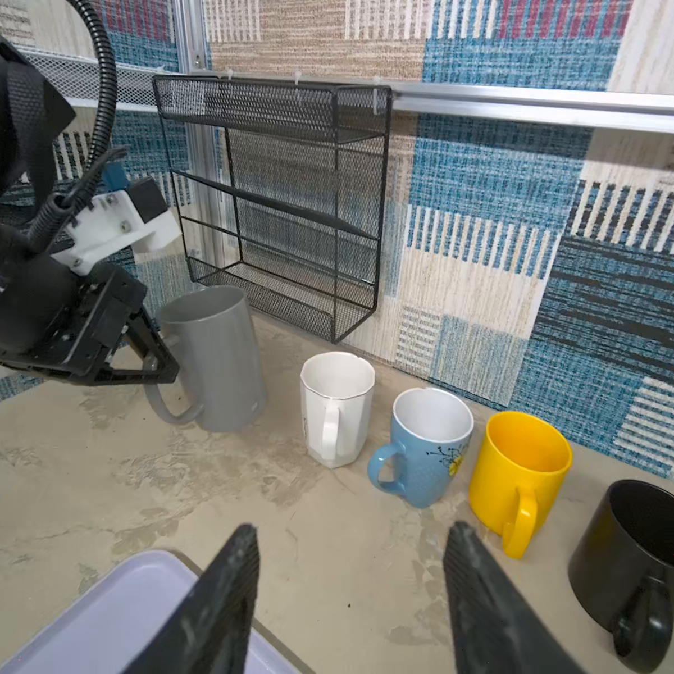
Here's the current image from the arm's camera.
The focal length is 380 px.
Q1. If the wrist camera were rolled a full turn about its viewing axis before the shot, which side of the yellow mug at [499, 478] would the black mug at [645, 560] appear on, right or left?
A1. Right

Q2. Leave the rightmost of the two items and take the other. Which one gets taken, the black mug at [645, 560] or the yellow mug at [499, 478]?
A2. The yellow mug

